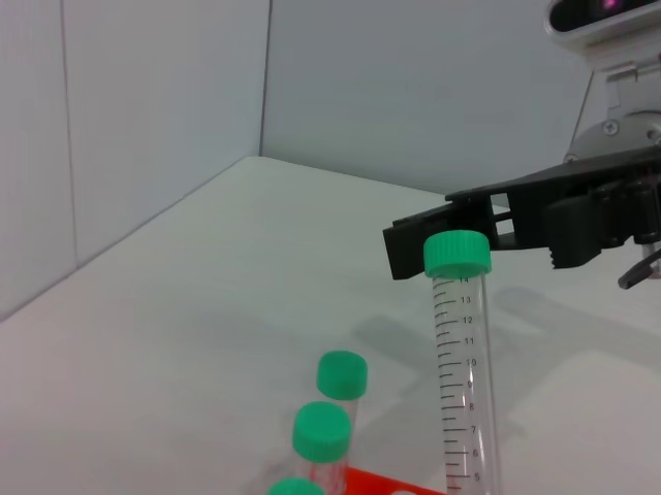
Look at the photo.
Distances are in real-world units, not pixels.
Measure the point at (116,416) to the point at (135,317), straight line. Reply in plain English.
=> I get 4.0 in.
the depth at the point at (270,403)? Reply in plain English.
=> Depth: 15.8 in.
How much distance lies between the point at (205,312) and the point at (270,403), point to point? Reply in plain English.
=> Straight line: 4.3 in.
